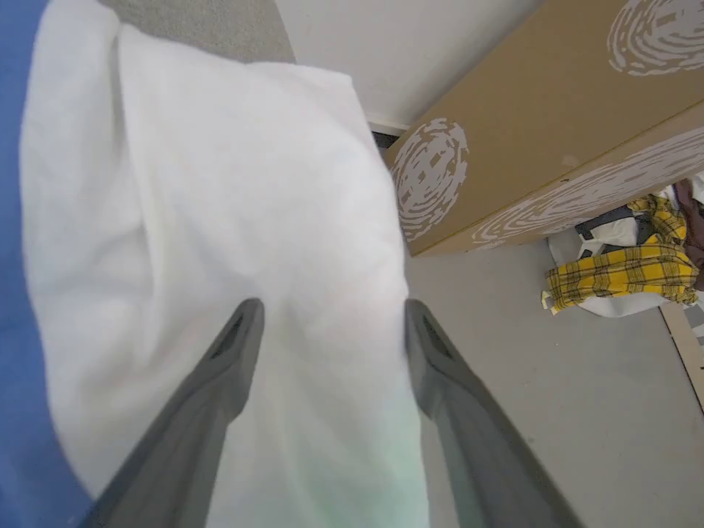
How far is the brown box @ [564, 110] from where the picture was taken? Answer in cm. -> 51.2
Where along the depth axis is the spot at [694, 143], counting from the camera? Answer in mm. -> 509
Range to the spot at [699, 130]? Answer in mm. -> 467
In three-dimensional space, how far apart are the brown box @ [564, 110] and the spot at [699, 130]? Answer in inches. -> 6.5
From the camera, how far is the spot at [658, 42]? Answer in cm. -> 43.0
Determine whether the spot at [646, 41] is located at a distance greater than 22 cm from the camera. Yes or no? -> Yes.
